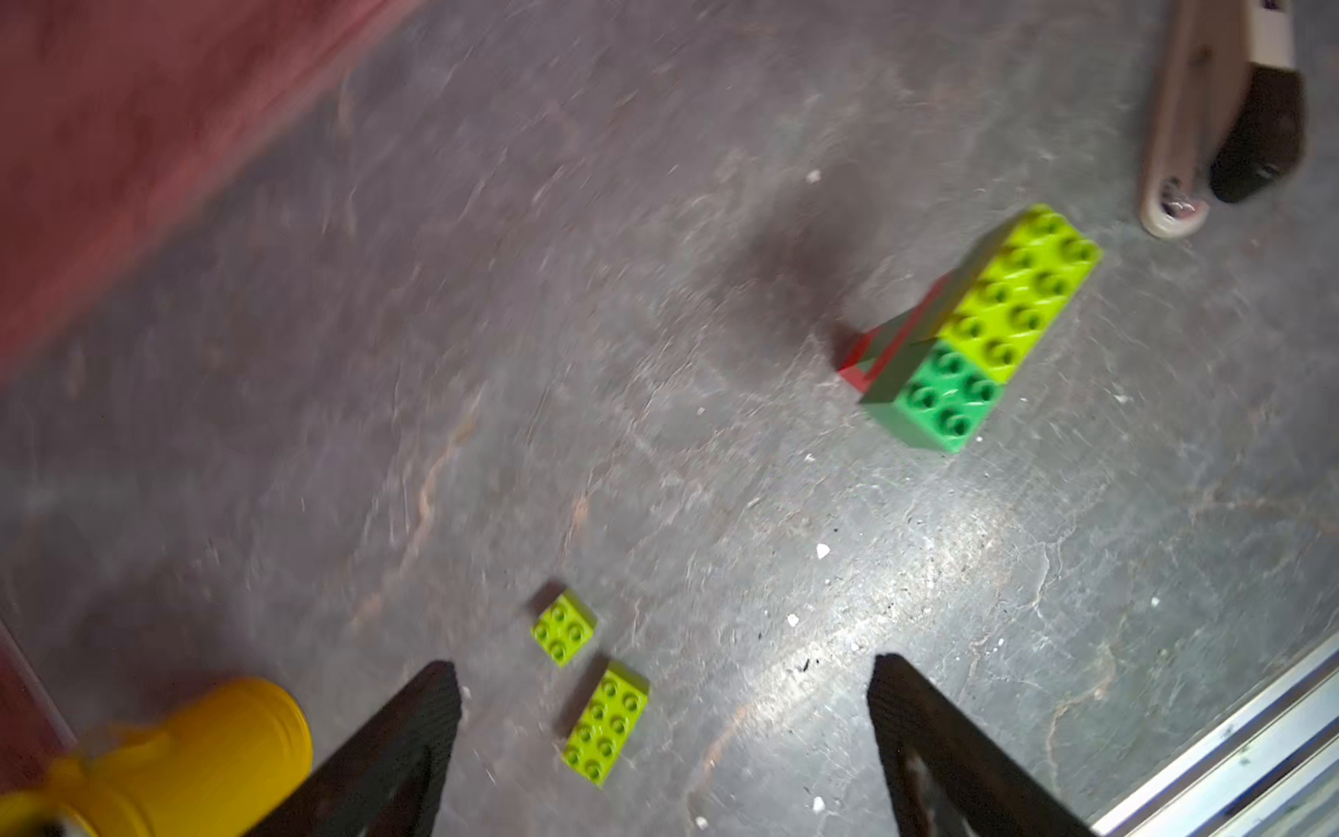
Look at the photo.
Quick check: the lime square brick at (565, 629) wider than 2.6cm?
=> Yes.
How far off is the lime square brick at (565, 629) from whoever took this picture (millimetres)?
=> Around 309mm.
